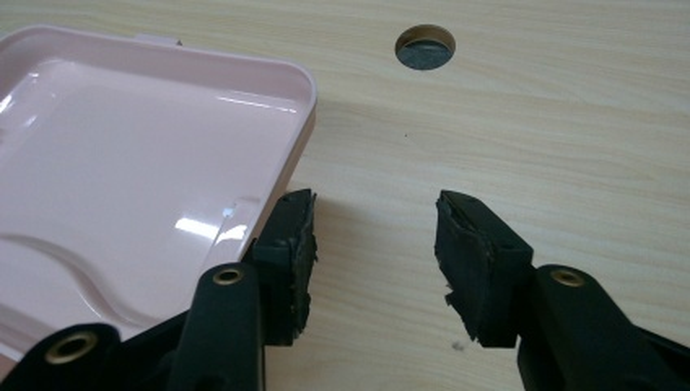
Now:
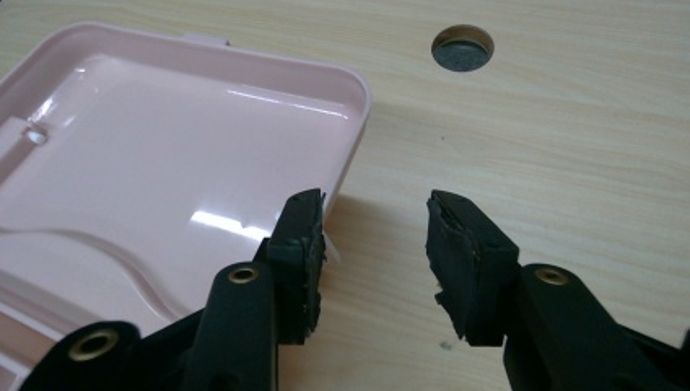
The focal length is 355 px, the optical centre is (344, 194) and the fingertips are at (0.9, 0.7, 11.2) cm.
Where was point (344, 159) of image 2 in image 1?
[290, 153]
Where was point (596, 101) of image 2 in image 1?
[554, 96]
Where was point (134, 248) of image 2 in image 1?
[86, 249]
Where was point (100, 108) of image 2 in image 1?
[54, 111]
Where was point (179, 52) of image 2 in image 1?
[132, 53]
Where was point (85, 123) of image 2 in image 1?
[43, 128]
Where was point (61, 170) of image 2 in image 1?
[13, 173]
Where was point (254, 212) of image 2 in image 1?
[206, 210]
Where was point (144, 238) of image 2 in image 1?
[96, 239]
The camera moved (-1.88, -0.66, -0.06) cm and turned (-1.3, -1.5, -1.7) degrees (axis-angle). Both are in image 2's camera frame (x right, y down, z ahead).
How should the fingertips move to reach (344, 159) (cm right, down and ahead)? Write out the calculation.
Match in image 1: (290, 153)
Lens distortion: small
Without the rotation = (290, 153) rotated by (1.3, 1.5, 1.7) degrees = (301, 144)
Shift in x = 301 - 344 = -43 px
Pixels from centre = 301 - 344 = -43 px
Depth = (focal length * move right - pixels from centre * move ahead) / shift = (355 * (-1.88) - (-43) * (-0.06)) / (-43) = (-667.4 - 2.58) / (-43) = -669.98 / (-43) = 15.6 cm
Right of the camera = (x - centre x) * depth / focal length = (344 - 344) * 15.6 / 355 = 0.0 cm
Down from the camera = (y - centre y) * depth / focal length = (159 - 194) * 15.6 / 355 = -1.5 cm
From the fingertips = (right, down, depth) - fingertips = (0.0, -1.5, 15.6) - (0.9, 0.7, 11.2) = (-0.9, -2.2, 4.4) cm
Between the fingers? no
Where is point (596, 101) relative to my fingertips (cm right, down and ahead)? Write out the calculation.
Match in image 1: (554, 96)
Lens distortion: small
Without the rotation = (554, 96) rotated by (1.3, 1.5, 1.7) degrees = (571, 92)
Shift in x = 571 - 596 = -25 px
Pixels from centre = 571 - 344 = 227 px
Depth = (focal length * move right - pixels from centre * move ahead) / shift = (355 * (-1.88) - 227 * (-0.06)) / (-25) = (-667.4 - (-13.62)) / (-25) = -653.78 / (-25) = 26.2 cm
Right of the camera ≈ 18.8 cm
Down from the camera ≈ -6.9 cm
From the fingertips = (right, down, depth) - fingertips = (18.8, -6.9, 26.2) - (0.9, 0.7, 11.2) = (17.9, -7.6, 15.0) cm
Between the fingers? no
